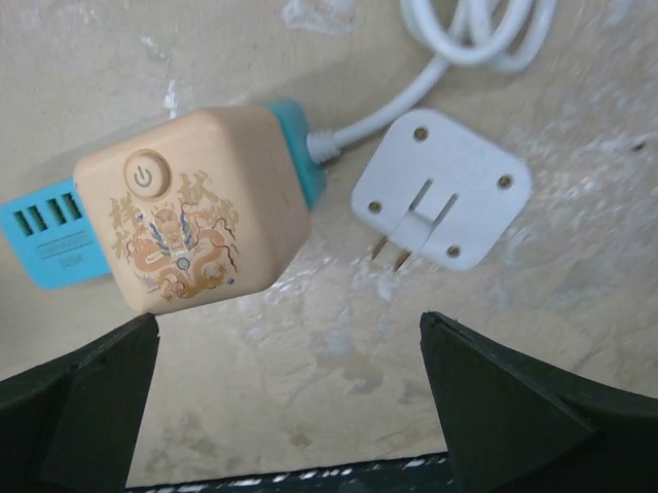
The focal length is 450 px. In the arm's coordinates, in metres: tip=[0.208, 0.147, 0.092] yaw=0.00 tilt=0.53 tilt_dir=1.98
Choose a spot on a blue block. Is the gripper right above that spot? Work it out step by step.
Blue block: pixel (42, 220)
Going straight down, the gripper lands at: (329, 251)
Offset right in the image ≈ -0.139 m
Offset up in the image ≈ 0.017 m
Image right, in the arm's axes = (cos(yaw), sin(yaw)) = (cos(0.00), sin(0.00)) = (1.000, 0.000)
Image up, in the arm's axes = (-sin(yaw), cos(yaw)) = (0.000, 1.000)
Move = offset right × image right + offset up × image up = -0.139 × (1.000, 0.000) + 0.017 × (0.000, 1.000) = (-0.139, 0.017) m
Target = tip + move = (0.208, 0.147) + (-0.139, 0.017) = (0.069, 0.164) m
Length of the move = √((-0.139)² + 0.017²) = 0.140 m
Lined up (within 0.02 m)? 0.140 ≥ 0.02, so no
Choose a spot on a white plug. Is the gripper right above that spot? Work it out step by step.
White plug: pixel (442, 190)
Going straight down, the gripper lands at: (329, 251)
Offset right in the image ≈ 0.050 m
Offset up in the image ≈ 0.037 m
Image right, in the arm's axes = (cos(yaw), sin(yaw)) = (cos(0.00), sin(0.00)) = (1.000, 0.000)
Image up, in the arm's axes = (-sin(yaw), cos(yaw)) = (0.000, 1.000)
Move = offset right × image right + offset up × image up = 0.050 × (1.000, 0.000) + 0.037 × (0.000, 1.000) = (0.050, 0.037) m
Target = tip + move = (0.208, 0.147) + (0.050, 0.037) = (0.258, 0.184) m
Length of the move = √(0.050² + 0.037²) = 0.062 m
Lined up (within 0.02 m)? 0.062 ≥ 0.02, so no
